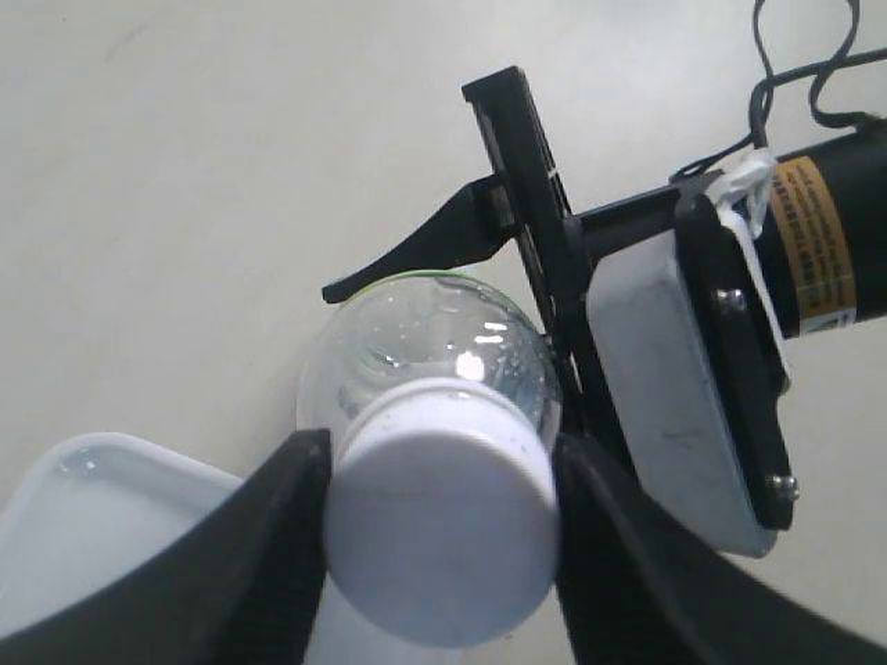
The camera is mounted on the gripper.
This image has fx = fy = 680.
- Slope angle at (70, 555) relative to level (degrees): 1°
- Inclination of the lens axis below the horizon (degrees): 67°
